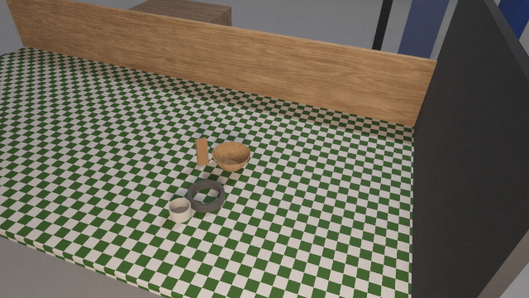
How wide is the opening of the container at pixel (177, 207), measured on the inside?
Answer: 1.9in
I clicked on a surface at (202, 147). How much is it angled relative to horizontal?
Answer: 90 deg
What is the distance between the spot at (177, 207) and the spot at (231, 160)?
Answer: 9.0in
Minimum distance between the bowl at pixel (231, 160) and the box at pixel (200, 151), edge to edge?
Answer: 0.5in
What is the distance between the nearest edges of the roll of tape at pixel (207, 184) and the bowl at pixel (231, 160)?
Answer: 1.9in
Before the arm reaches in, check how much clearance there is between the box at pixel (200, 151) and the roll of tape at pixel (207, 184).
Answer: 3.4in
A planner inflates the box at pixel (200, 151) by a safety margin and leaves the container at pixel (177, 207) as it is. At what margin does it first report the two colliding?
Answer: 6.3in
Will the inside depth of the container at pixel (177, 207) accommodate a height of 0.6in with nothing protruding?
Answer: yes
